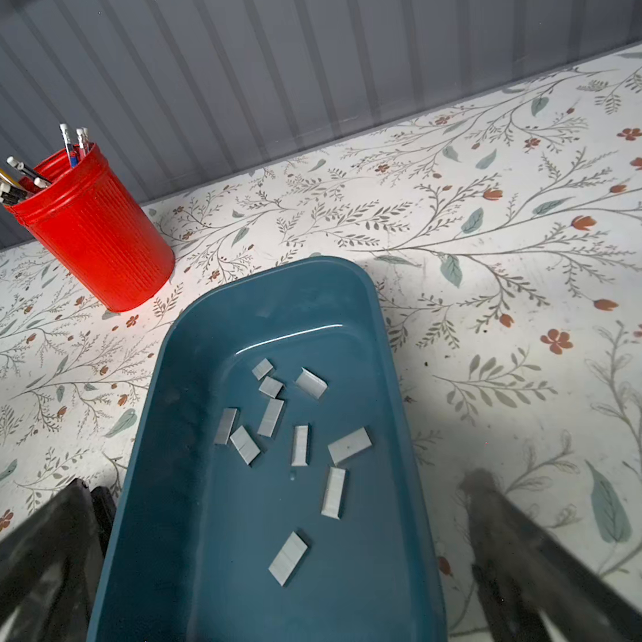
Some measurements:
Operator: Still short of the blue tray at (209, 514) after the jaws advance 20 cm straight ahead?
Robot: no
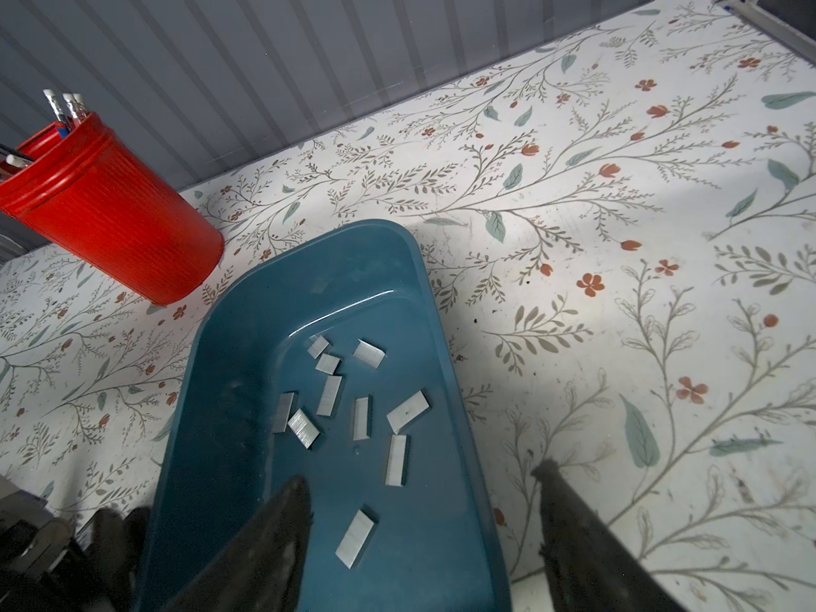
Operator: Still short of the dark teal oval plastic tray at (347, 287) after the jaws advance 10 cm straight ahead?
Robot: yes
